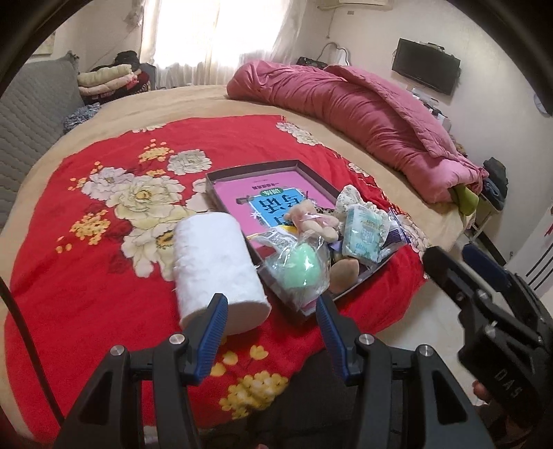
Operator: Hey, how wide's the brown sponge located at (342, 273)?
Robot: 3.7 cm.
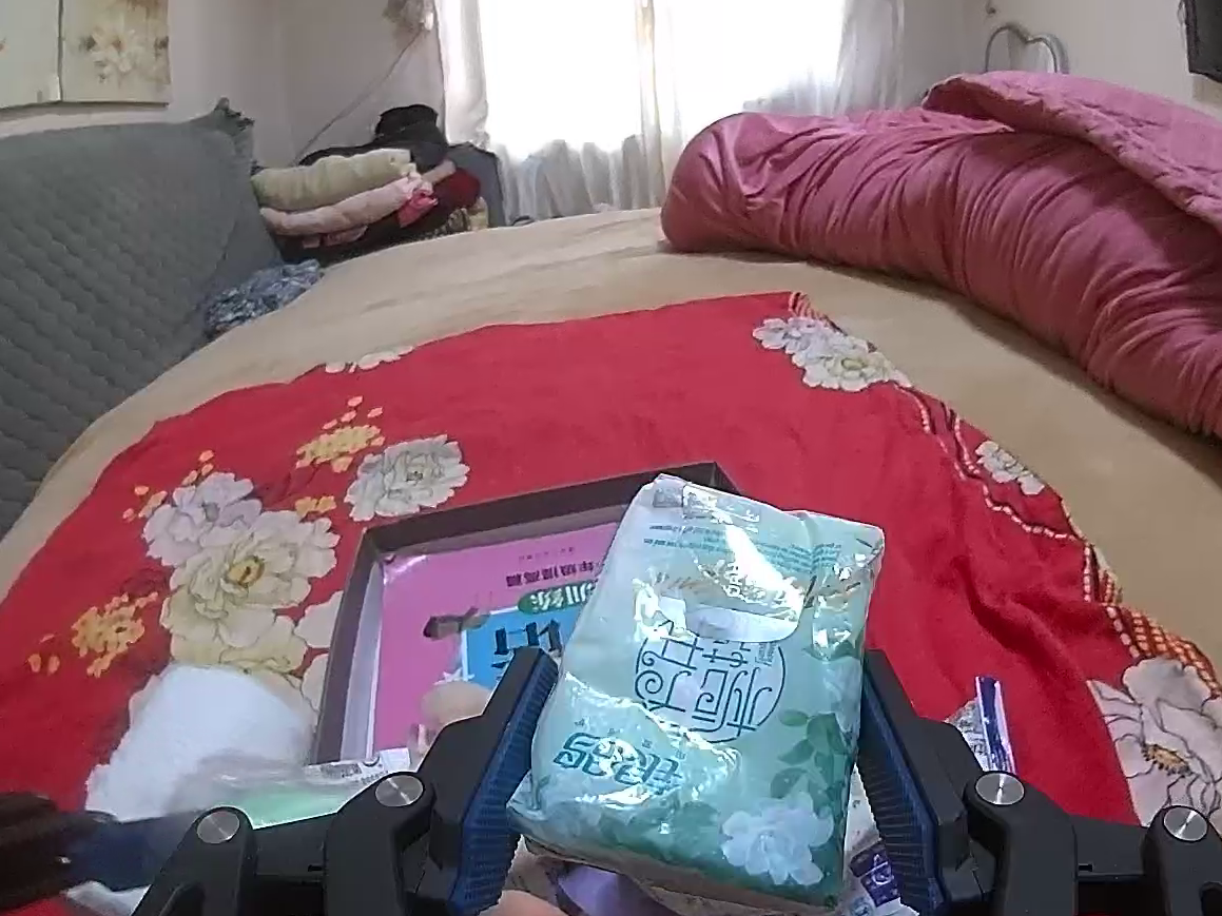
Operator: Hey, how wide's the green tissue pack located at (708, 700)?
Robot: 4.9 cm.
